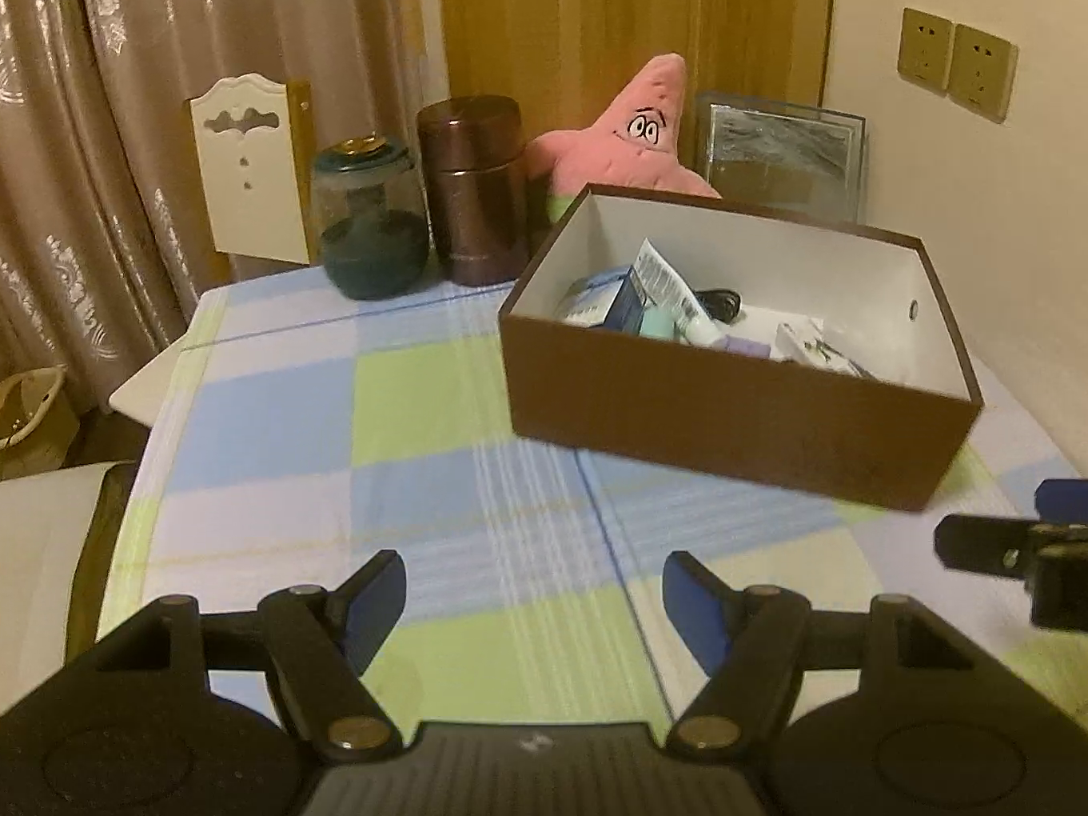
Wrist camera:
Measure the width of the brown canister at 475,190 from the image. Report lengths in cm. 10.5 cm
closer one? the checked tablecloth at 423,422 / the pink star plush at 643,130 The checked tablecloth, I think.
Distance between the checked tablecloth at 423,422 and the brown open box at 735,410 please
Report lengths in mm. Around 255 mm, point to point.
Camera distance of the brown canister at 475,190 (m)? 0.576 m or so.
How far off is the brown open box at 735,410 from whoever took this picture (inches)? It's 15.2 in away.
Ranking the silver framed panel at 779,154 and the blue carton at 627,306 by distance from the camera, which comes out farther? I'd go with the silver framed panel.
